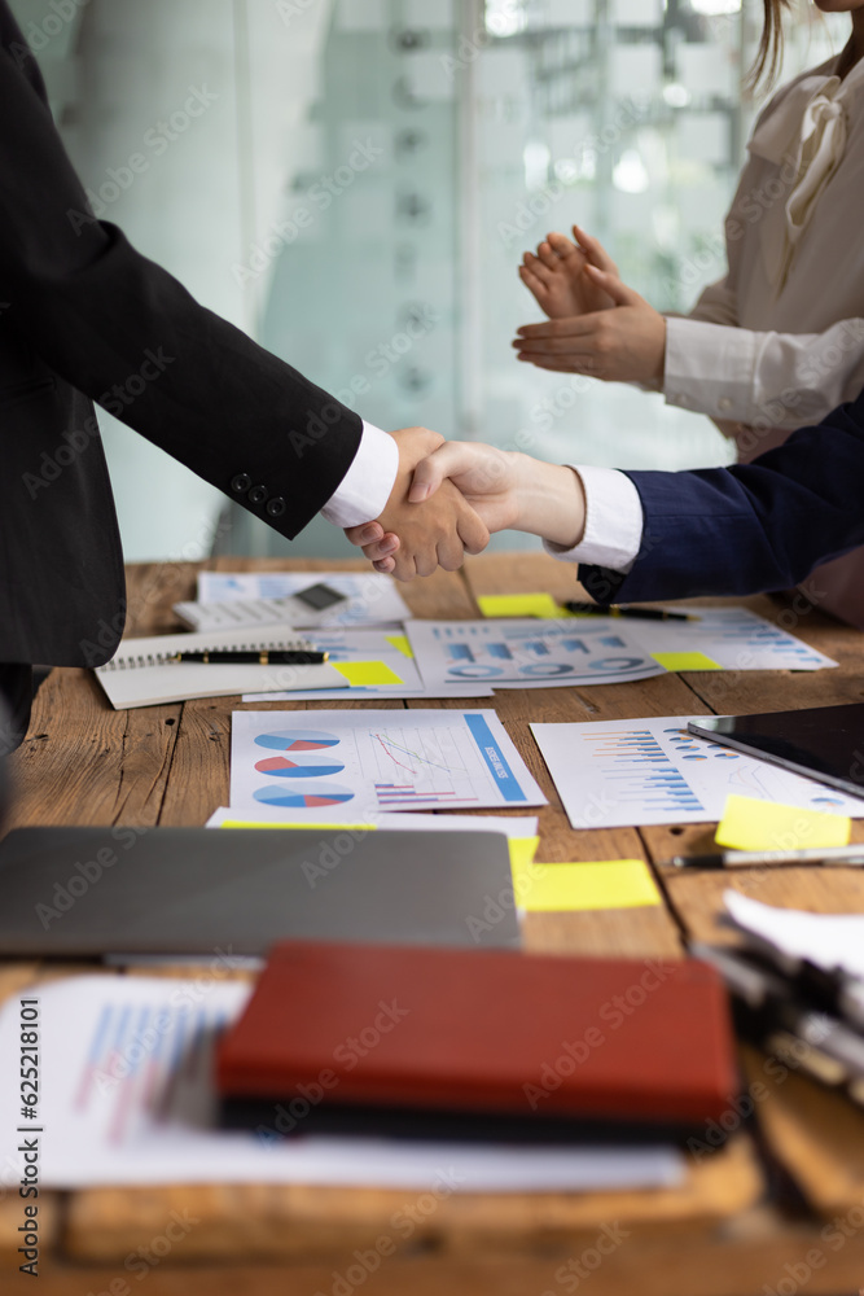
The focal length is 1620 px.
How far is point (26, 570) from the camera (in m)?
1.256
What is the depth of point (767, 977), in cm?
92.9
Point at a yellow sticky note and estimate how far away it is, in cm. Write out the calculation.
Position in the image: (584, 885)
Opposite edges: (513, 887), (656, 884)
Apparent size = √((656 - 513)² + (887 - 884)²) = 143 px
True size ≈ 9.4 cm
Depth = focal length × true size / apparent size = 1620 × 9.4 / 143 = 106.5 cm
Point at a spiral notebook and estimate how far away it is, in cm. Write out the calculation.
Position in the image: (200, 679)
Opposite edges: (96, 674), (332, 666)
Apparent size = √((332 - 96)² + (674 - 666)²) = 236 px
True size ≈ 21.3 cm
Depth = focal length × true size / apparent size = 1620 × 21.3 / 236 = 146.2 cm
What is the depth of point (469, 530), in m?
1.539
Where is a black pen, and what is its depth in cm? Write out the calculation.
Position in the image: (254, 657)
Opposite edges: (166, 657), (328, 657)
Apparent size = 328 - 166 = 162 px
True size ≈ 15.0 cm
Depth = focal length × true size / apparent size = 1620 × 15.0 / 162 = 150.0 cm
